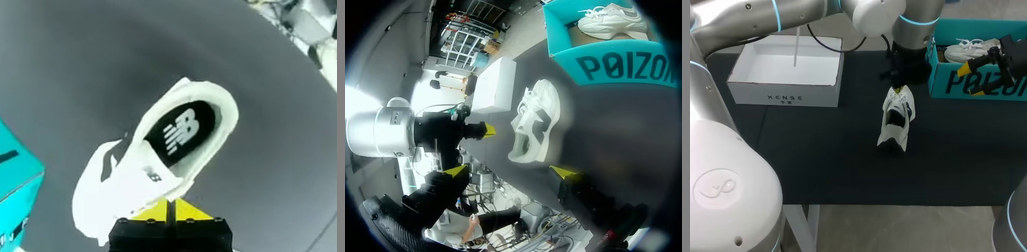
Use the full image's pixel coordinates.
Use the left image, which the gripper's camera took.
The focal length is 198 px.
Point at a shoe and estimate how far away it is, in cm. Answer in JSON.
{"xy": [145, 166], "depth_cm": 19.4}
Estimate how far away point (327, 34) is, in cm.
69.8
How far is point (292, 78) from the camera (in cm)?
28.0
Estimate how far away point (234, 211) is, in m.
0.306
